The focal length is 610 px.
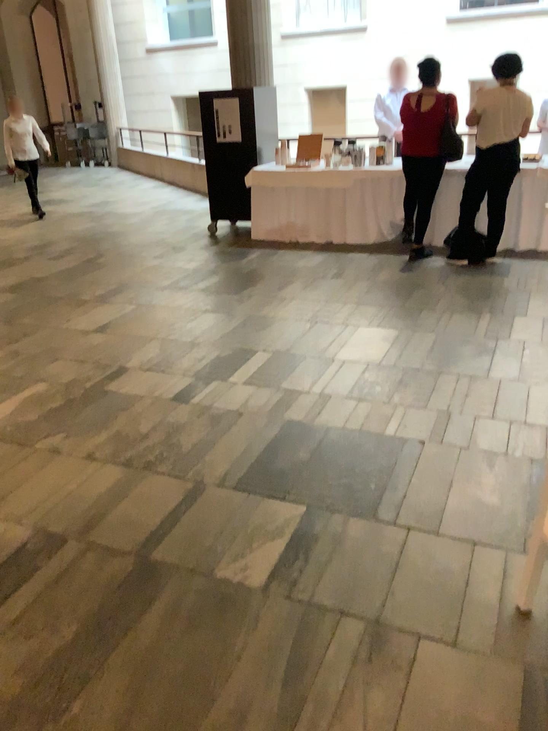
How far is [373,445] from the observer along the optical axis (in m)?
2.71

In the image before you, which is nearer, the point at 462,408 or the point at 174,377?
the point at 462,408

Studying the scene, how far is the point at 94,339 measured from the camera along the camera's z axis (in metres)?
4.10

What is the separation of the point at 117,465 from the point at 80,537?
1.54 feet

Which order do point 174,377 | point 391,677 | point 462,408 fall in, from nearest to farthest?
point 391,677
point 462,408
point 174,377

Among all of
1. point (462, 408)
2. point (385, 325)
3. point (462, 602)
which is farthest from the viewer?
point (385, 325)

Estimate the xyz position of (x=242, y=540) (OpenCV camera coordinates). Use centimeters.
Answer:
(-12, 63, 218)

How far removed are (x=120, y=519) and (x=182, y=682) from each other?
80cm

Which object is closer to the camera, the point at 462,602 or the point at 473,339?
the point at 462,602

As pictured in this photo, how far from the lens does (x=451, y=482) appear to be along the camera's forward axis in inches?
95.5

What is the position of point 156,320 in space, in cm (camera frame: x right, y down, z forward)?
(-86, -32, 442)

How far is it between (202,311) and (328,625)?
3.07m

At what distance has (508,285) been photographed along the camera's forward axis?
479cm

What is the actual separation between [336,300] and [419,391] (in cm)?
165

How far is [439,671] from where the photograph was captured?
165 cm

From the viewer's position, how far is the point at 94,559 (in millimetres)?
2131

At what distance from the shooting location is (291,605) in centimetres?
189

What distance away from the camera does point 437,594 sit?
190 cm

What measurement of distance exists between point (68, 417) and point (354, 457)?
4.86 feet

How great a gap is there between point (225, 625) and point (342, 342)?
229 centimetres

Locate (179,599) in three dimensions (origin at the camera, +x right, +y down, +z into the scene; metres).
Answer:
(-0.30, 0.75, 1.94)

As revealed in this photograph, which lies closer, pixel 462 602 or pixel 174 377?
pixel 462 602

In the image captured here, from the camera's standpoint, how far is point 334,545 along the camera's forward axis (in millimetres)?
2131
